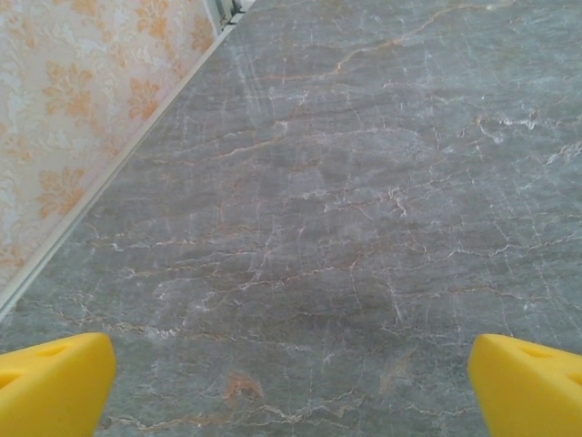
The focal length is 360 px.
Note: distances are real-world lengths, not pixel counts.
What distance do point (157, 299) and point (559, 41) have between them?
0.361 metres

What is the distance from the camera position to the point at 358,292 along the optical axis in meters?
0.195

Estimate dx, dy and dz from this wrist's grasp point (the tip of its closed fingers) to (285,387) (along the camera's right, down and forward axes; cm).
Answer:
(-0.2, 4.7, 8.0)

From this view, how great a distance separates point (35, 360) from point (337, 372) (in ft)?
0.434

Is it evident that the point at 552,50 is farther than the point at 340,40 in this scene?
No

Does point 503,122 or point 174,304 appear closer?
point 174,304

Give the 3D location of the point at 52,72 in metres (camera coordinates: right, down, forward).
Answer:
(-0.206, -0.129, 0.311)

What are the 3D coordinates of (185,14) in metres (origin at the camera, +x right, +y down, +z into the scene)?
(-0.126, -0.256, 0.443)

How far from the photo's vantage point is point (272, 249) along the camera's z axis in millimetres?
222

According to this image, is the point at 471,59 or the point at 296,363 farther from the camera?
the point at 471,59

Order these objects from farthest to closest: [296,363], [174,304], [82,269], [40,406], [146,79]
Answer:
[146,79] → [82,269] → [174,304] → [296,363] → [40,406]

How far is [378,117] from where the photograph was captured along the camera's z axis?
0.274 m

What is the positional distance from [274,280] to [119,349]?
9.6 cm

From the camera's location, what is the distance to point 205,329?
199 mm

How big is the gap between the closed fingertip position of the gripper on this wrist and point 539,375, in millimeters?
54

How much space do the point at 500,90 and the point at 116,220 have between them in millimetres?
302

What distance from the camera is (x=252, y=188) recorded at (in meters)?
0.256

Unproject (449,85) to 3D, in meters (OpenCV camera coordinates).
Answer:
(0.128, -0.106, 0.280)

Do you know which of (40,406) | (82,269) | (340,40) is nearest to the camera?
(40,406)

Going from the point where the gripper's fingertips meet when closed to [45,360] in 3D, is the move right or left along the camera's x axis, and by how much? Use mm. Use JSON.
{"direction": "left", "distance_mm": 53}

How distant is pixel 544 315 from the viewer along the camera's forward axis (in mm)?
169

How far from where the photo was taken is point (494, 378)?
0.276 feet

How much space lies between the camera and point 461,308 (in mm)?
179

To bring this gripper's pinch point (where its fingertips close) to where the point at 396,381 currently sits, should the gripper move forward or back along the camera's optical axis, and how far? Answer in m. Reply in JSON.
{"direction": "forward", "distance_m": 0.072}

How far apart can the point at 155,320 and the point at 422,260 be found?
0.515 feet

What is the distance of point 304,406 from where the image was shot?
0.167 m

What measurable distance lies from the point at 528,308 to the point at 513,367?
0.385 feet
